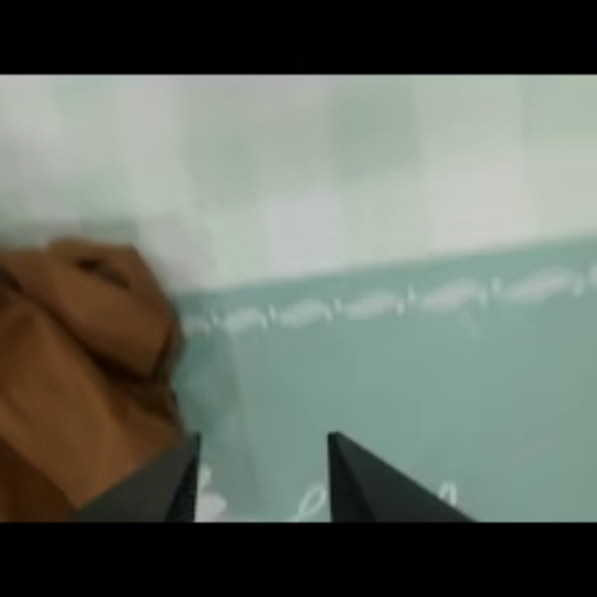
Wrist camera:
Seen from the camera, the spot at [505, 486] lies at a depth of 277 mm.
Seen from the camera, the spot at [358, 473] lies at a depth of 160 mm.
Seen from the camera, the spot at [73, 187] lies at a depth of 363 mm.
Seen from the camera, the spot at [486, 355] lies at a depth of 270 mm.
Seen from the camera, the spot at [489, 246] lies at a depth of 261 mm.
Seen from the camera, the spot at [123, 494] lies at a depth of 143 mm.
